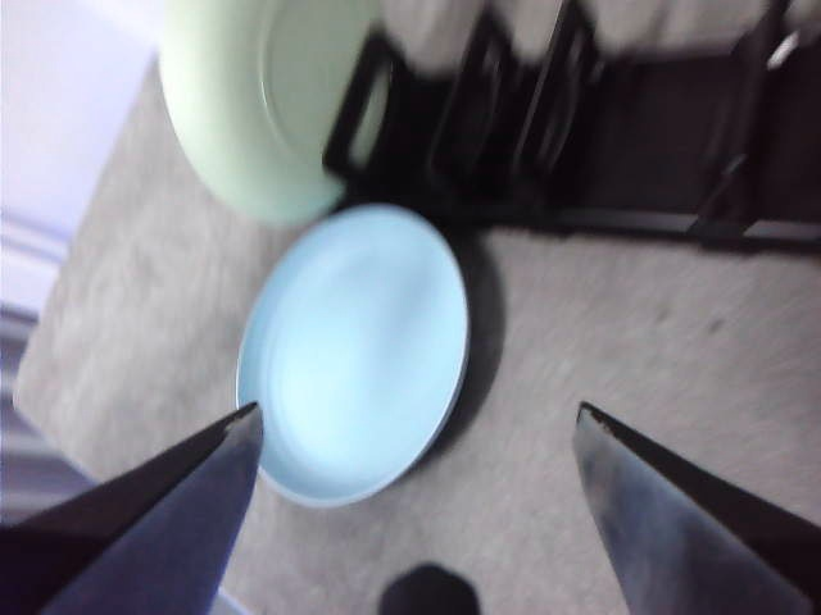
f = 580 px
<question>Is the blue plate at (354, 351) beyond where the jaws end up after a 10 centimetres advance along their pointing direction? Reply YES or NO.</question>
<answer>YES</answer>
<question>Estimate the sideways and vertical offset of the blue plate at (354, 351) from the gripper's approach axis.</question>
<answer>4.6 centimetres to the left / 10.4 centimetres down</answer>
